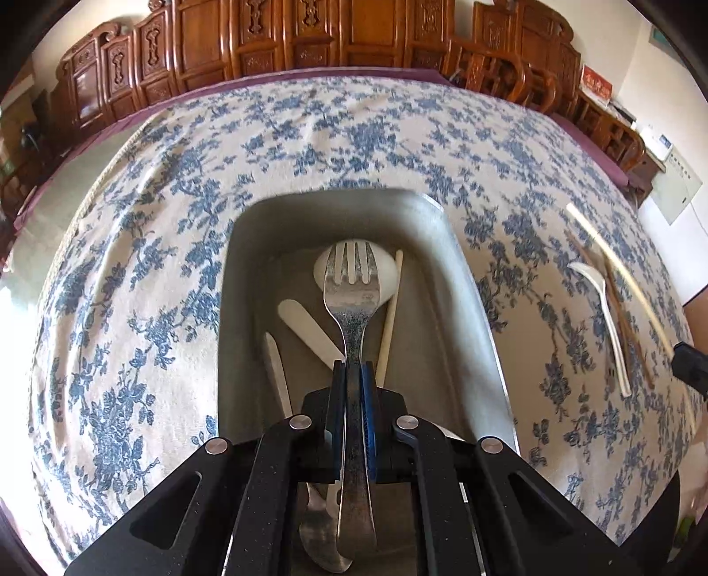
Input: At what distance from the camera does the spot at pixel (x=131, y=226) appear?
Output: It's 20.2 centimeters away.
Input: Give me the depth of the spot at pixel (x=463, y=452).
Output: The camera is 7.0 centimeters from the spot at pixel (x=463, y=452).
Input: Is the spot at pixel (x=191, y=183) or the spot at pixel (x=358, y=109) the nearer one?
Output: Looks like the spot at pixel (x=191, y=183).
